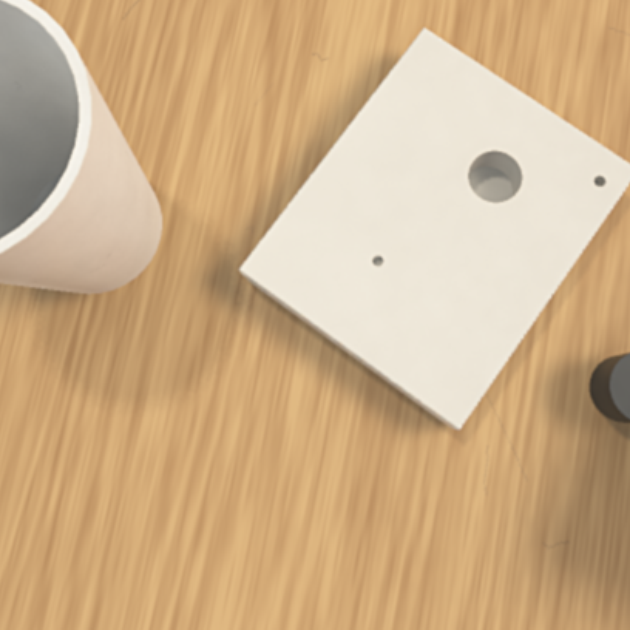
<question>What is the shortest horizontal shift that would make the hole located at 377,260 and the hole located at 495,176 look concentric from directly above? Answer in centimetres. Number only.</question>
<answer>5.4</answer>
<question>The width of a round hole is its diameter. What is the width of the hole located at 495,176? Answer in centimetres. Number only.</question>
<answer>2.0</answer>
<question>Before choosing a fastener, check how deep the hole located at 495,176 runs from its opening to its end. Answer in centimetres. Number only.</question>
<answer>1.7</answer>
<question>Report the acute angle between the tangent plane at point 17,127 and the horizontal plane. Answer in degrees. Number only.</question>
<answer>83</answer>
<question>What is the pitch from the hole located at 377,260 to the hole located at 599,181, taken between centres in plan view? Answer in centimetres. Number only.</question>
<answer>8.7</answer>
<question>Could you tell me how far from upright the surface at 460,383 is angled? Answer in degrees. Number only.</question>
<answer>90</answer>
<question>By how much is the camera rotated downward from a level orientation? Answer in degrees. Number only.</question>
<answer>81</answer>
